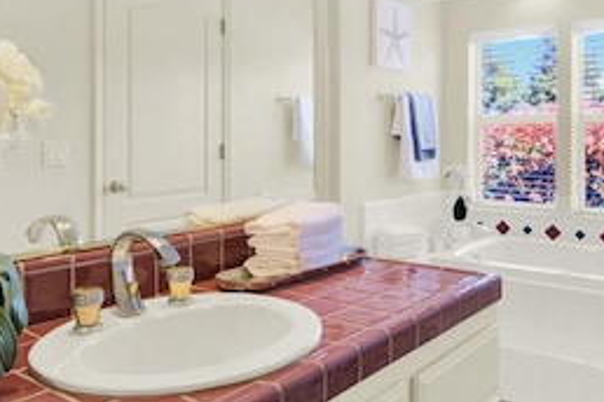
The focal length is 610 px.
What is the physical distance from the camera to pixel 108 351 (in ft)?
3.87

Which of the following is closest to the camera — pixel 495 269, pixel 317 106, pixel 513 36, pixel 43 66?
pixel 43 66

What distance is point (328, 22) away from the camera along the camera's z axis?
2.24 m

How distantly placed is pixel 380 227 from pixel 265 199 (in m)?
1.31

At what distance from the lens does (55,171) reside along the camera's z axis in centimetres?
131

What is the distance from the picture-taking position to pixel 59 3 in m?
1.26

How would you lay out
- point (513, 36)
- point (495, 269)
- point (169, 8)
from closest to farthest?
point (169, 8), point (495, 269), point (513, 36)

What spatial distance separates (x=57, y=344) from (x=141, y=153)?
21.3 inches

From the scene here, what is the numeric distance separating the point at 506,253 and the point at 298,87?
2.36 m

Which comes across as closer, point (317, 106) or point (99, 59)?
point (99, 59)

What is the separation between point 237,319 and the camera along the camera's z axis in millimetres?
1388

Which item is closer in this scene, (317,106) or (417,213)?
(317,106)

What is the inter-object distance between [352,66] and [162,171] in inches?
52.5

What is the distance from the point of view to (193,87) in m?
1.56

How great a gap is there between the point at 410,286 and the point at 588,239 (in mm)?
2618

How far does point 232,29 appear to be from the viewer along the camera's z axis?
1.68m

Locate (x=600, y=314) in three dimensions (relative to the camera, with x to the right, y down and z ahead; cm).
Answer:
(132, 48, 279)

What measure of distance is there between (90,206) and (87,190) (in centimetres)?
4

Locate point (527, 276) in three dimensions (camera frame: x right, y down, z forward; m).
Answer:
(1.07, 0.34, 2.98)

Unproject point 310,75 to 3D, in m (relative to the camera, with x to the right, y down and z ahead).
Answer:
(0.03, -0.45, 2.09)

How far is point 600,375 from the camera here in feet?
8.81

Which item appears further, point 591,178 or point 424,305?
point 591,178

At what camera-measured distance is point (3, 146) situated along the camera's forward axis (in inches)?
48.2
